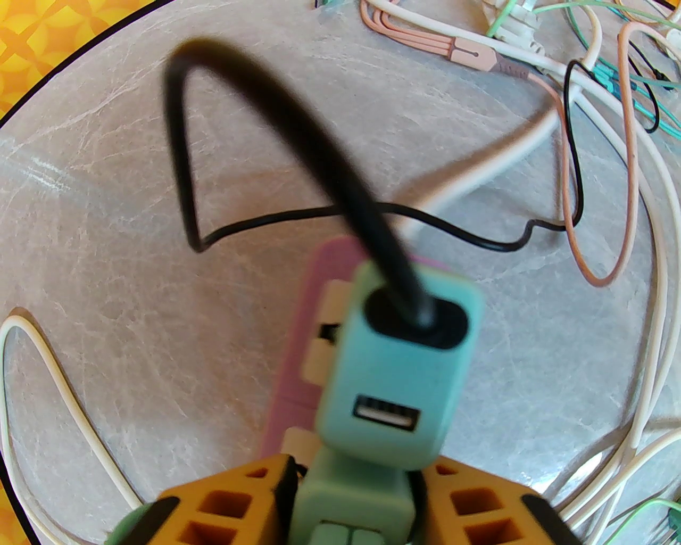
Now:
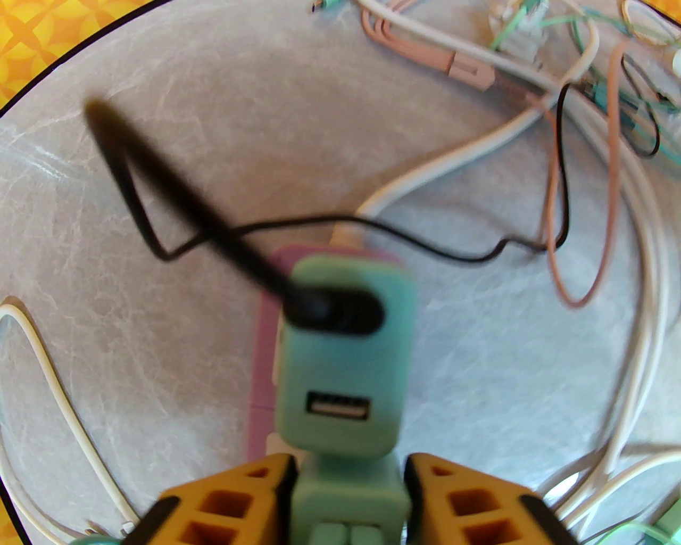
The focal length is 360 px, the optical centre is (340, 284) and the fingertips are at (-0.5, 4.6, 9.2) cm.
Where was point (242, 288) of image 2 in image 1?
[259, 281]
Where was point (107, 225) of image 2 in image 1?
[114, 228]
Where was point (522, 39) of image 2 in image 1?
[517, 24]
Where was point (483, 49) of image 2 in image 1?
[482, 35]
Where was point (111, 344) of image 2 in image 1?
[125, 348]
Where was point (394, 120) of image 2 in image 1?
[401, 106]
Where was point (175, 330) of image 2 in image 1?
[191, 328]
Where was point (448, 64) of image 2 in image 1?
[449, 50]
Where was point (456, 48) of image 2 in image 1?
[455, 34]
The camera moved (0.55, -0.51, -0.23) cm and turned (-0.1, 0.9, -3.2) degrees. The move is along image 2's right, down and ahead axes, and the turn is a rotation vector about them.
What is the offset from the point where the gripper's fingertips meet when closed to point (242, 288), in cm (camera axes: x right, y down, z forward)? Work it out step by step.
Match in image 1: (259, 281)
Lens distortion: small
Corrected for the turn = (259, 281) rotated by (0.1, -0.9, 3.2) degrees = (253, 276)
Disparity in y = 276 - 288 = -12 px
Pixels from centre = 276 - 284 = -8 px
Depth = (focal length × move down - pixels from centre × move ahead) / disparity = (360 × (-0.51) - (-8) × (-0.23)) / (-12) = (-183.6 - 1.84) / (-12) = -185.44 / (-12) = 15.5 cm
Right of the camera = (x - centre x) × depth / focal length = (242 - 340) × 15.5 / 360 = -4.2 cm
Down from the camera = (y - centre y) × depth / focal length = (288 - 284) × 15.5 / 360 = 0.2 cm
From the fingertips = (right, down, depth) - fingertips = (-4.2, 0.2, 15.5) - (-0.5, 4.6, 9.2) = (-3.7, -4.4, 6.3) cm
Would the fingertips close on that exact spot? no
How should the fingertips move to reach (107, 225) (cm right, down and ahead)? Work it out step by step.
Match in image 1: (114, 228)
Lens distortion: too large to triangulate
Depth ≈ 15.7 cm
Right of the camera ≈ -12.5 cm
Down from the camera ≈ -3.1 cm
From the fingertips = (right, down, depth) - fingertips = (-12.5, -3.1, 15.7) - (-0.5, 4.6, 9.2) = (-12.0, -7.7, 6.5) cm
Would the fingertips close on that exact spot? no
